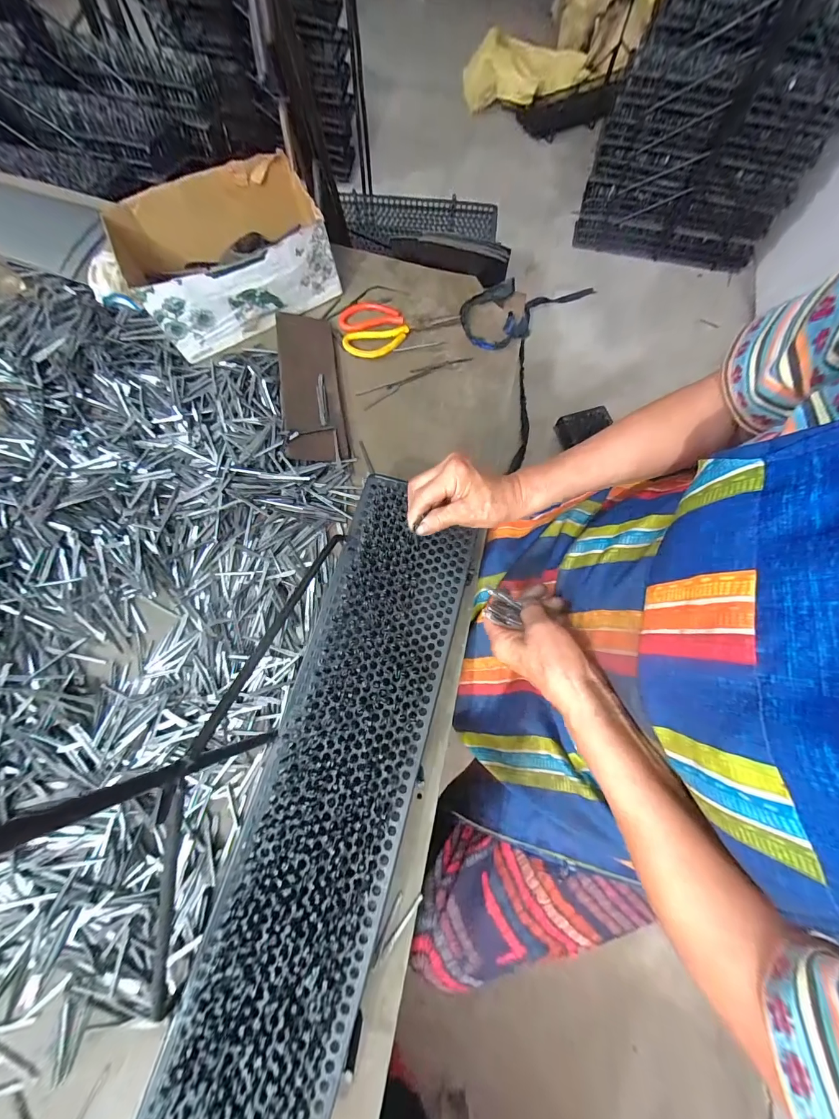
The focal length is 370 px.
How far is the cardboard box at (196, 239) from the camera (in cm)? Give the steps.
Endpoints: (128, 293), (317, 207)
Real span ~ 31.9 cm
Span in pixels = sqrt((317 - 128)**2 + (293 - 207)**2) = 208 px
Depth = focal length * real span / span in pixels = 370 * 31.9 / 208 = 56.7 cm
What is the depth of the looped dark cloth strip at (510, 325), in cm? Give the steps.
Endpoints: (464, 333), (523, 306)
Real span ~ 10.6 cm
Span in pixels = sqrt((523 - 464)**2 + (333 - 306)**2) = 65 px
Depth = focal length * real span / span in pixels = 370 * 10.6 / 65 = 60.3 cm
